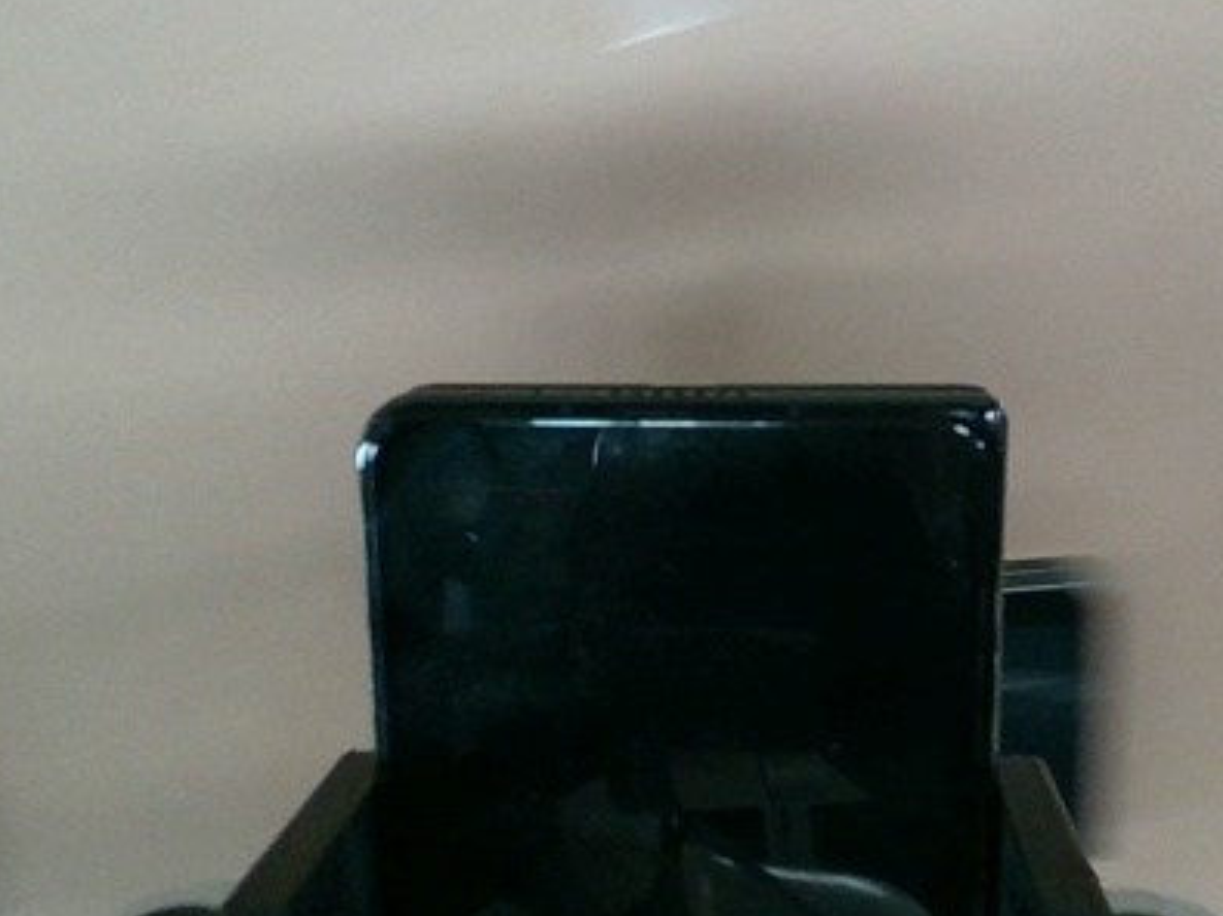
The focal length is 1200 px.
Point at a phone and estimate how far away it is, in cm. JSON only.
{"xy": [685, 626], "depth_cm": 13.4}
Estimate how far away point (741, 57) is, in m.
0.266
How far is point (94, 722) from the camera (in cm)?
30.2
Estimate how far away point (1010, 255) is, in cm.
28.3
